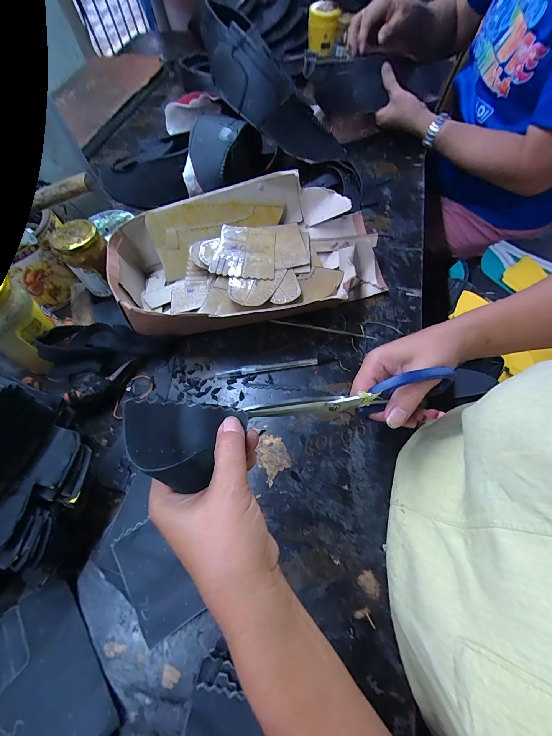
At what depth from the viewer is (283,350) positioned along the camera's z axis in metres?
0.412

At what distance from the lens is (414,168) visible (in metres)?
0.561

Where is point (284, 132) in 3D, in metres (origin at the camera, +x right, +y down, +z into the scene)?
(0.015, -0.425, 0.543)

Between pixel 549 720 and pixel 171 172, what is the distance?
2.342ft

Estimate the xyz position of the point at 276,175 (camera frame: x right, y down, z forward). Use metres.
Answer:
(0.001, -0.280, 0.436)

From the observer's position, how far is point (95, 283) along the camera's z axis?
16.94 inches

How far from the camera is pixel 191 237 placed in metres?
0.458

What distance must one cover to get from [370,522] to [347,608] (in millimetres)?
76

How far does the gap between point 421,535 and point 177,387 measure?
313mm

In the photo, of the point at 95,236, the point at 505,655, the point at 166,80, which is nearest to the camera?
the point at 505,655

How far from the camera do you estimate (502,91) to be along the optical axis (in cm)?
54.1

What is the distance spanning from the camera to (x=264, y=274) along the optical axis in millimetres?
423

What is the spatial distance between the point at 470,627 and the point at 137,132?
1.067m

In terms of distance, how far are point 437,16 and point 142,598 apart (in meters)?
1.132

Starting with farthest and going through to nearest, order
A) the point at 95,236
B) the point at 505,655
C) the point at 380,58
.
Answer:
the point at 380,58
the point at 95,236
the point at 505,655

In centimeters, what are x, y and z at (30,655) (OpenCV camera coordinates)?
(-21.5, 25.2, 26.3)

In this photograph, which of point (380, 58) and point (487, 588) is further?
point (380, 58)

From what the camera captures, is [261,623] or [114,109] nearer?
[261,623]

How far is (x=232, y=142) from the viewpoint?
0.478m

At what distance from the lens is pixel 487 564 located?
0.183 meters

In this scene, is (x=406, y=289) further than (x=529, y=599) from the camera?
Yes

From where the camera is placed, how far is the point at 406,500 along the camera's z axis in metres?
0.277

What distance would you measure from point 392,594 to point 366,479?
100 mm
